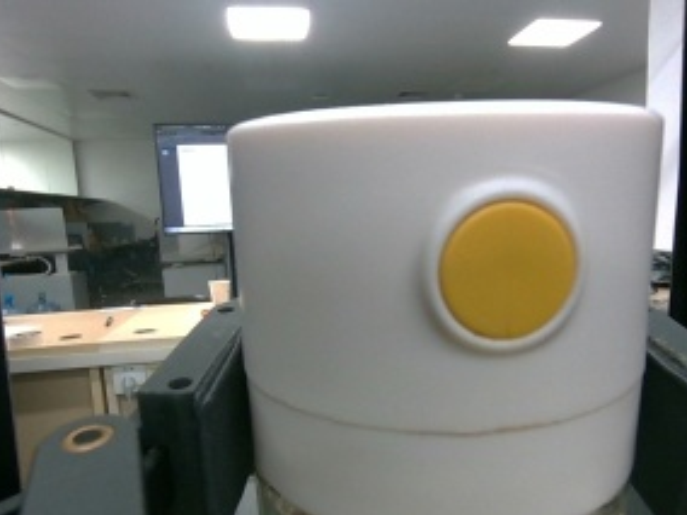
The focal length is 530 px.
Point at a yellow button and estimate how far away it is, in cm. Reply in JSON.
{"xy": [506, 272], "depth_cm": 5.3}
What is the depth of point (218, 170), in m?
3.619
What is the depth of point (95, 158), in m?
5.325
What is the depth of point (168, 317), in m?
1.595
